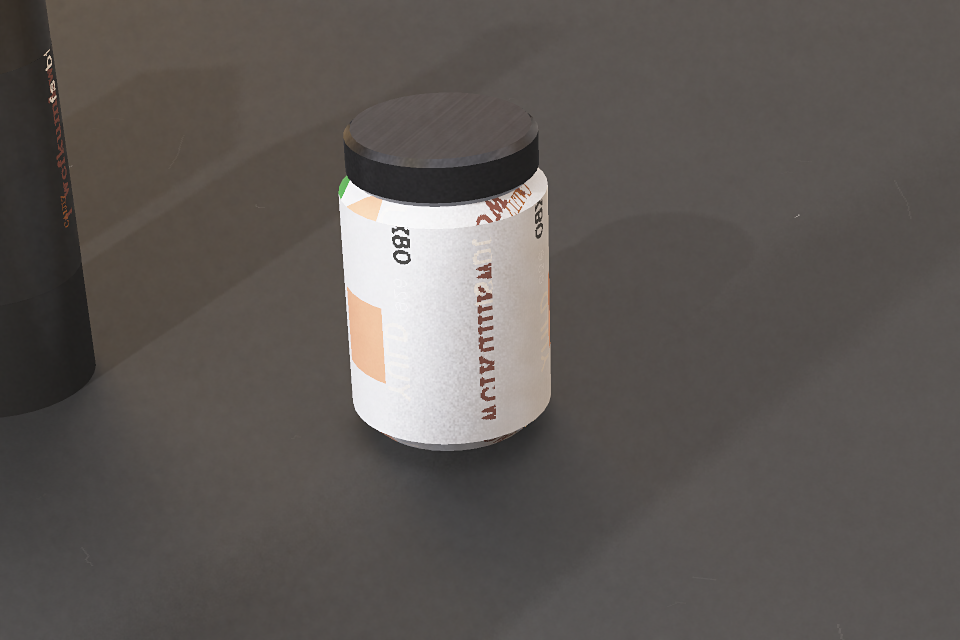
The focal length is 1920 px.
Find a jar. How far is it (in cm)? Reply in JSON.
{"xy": [446, 269], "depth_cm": 56.3}
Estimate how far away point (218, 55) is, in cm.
93.9
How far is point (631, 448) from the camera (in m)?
0.596
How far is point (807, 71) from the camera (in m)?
0.894
